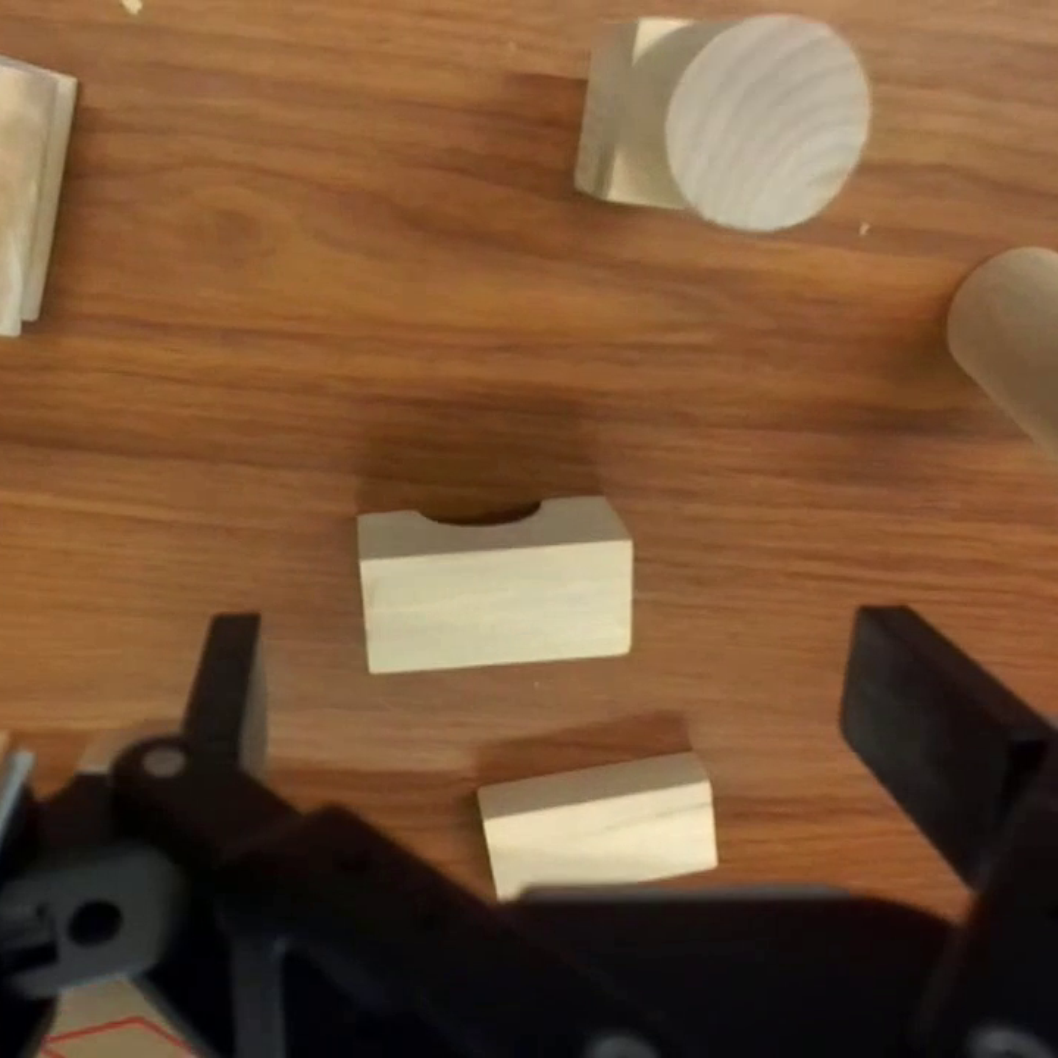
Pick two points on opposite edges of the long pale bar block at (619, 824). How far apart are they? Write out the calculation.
Real size ~ 6.2 cm
Edges: (485, 847), (714, 808)
Apparent size = sqrt((714 - 485)**2 + (847 - 808)**2) = 232 px
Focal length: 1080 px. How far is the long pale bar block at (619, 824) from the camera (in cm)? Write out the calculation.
Depth = focal length * real size / apparent size = 1080 * 6.2 / 232 = 28.9 cm
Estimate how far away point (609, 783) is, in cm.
29.2
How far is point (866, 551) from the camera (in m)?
0.28
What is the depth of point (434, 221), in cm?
24.4
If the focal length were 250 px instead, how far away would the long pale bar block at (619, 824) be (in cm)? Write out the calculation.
Depth = focal length * real size / apparent size = 250 * 6.2 / 232 = 6.7 cm
